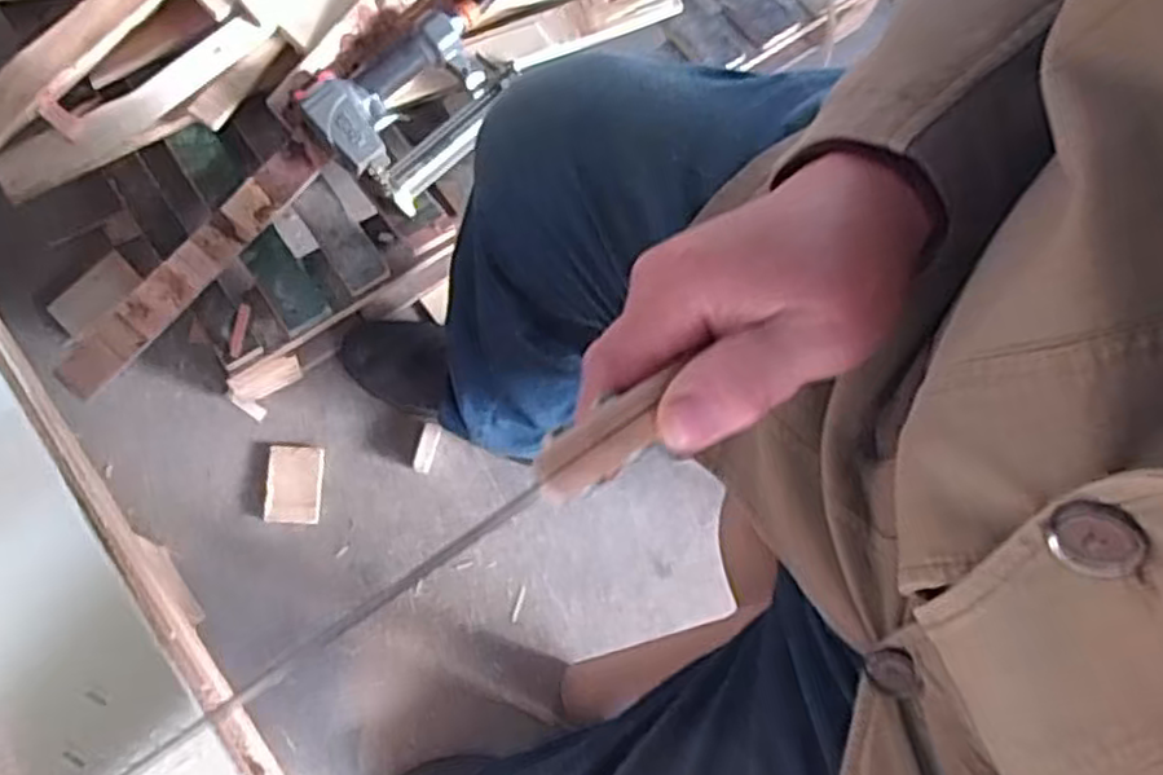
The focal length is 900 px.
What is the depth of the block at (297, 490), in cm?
99.5
